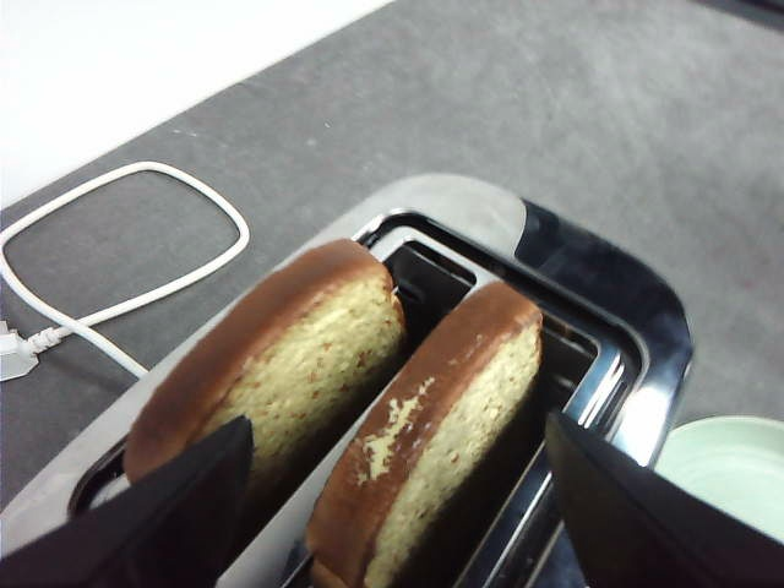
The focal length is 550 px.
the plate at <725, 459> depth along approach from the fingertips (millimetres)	202
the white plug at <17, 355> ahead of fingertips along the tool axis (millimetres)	239
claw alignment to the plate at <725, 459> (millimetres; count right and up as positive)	(212, -160)
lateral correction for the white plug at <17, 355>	left
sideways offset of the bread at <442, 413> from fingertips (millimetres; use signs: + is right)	10
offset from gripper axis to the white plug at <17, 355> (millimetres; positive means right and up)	(-264, -102)
